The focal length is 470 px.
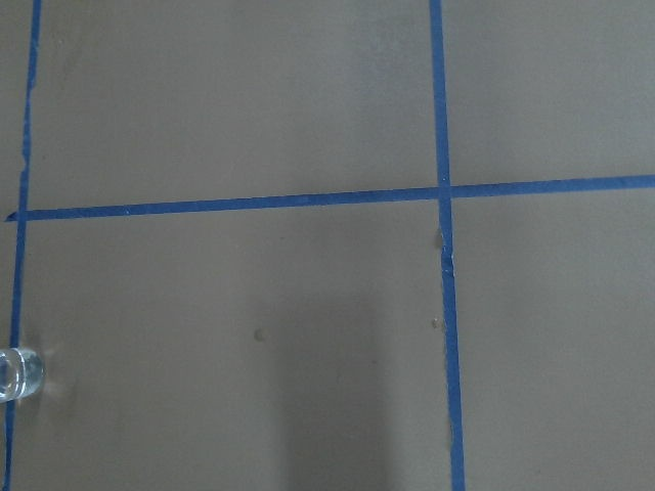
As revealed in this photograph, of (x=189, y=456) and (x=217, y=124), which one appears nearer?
(x=189, y=456)

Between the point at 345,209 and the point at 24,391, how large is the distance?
1.105 ft

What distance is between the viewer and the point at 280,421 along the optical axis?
39.7cm

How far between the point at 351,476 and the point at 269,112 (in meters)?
0.320

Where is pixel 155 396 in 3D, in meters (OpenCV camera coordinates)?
(-0.153, 0.135, 0.417)

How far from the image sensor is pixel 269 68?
43.5 cm

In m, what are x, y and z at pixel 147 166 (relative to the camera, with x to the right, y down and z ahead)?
(-0.170, -0.073, 0.444)

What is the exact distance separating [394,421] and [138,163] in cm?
32.6

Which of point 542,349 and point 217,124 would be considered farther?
point 217,124

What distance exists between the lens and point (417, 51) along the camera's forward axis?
0.413 meters

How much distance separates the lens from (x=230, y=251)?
0.421 m

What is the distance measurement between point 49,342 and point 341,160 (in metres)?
0.319

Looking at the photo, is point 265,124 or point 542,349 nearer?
point 542,349

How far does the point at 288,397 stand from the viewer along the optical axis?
39.8 centimetres

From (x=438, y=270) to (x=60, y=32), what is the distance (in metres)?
0.441

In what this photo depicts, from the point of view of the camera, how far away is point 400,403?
383 mm

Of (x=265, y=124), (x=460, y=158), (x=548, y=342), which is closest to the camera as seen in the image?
(x=548, y=342)

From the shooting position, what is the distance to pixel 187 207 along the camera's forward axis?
0.432m

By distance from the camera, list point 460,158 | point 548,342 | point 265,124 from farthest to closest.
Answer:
point 265,124
point 460,158
point 548,342

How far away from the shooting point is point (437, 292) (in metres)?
0.387

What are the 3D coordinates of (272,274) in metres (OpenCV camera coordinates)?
(-0.049, 0.027, 0.412)

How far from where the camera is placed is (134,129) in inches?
17.75

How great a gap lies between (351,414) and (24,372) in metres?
0.299
